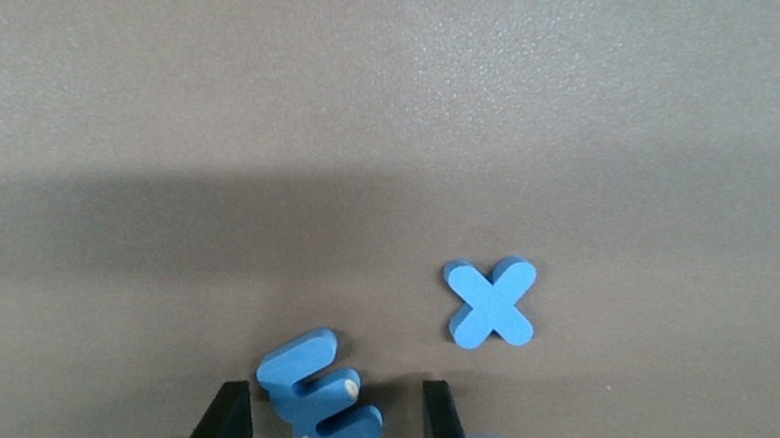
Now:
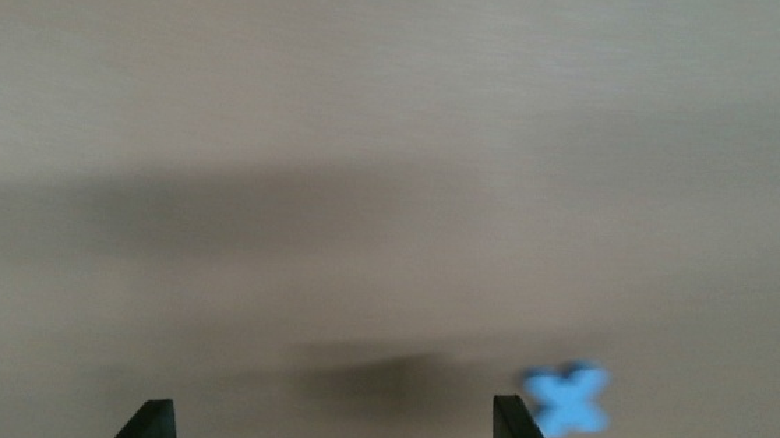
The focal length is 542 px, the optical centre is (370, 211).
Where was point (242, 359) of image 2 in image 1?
[89, 223]
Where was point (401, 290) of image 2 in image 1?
[289, 147]
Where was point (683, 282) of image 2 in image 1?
[644, 163]
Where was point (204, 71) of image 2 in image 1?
out of view
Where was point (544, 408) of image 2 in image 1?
[463, 306]
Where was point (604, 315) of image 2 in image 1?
[544, 199]
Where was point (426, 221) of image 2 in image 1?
[323, 59]
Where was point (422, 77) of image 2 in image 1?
out of view
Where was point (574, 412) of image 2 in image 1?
[495, 315]
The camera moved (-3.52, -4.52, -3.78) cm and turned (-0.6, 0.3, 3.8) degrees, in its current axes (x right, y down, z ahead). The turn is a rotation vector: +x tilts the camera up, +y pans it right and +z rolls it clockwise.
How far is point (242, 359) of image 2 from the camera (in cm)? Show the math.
Same point in image 1: (89, 223)
Lens distortion: small
With the camera's turn undone = (89, 223) rotated by (0.6, -0.3, -3.8) degrees = (87, 236)
Disparity in x = 87 − 242 = -155 px
Pixels from centre = 87 − 370 = -283 px
Depth = (focal length × move right − pixels from centre × move ahead) / disparity = (542 × (-3.52) − (-283) × (-3.78)) / (-155) = (-1907.84 − 1069.74) / (-155) = -2977.58 / (-155) = 19.2 cm
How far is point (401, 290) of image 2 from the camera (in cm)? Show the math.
Same point in image 1: (289, 147)
Lens distortion: small
With the camera's turn undone = (289, 147) rotated by (0.6, -0.3, -3.8) degrees = (282, 147)
Disparity in y = 147 − 290 = -143 px
Pixels from centre = 147 − 211 = -64 px
Depth = (focal length × move down − pixels from centre × move ahead) / disparity = (542 × (-4.52) − (-64) × (-3.78)) / (-143) = (-2449.84 − 241.92) / (-143) = -2691.76 / (-143) = 18.8 cm
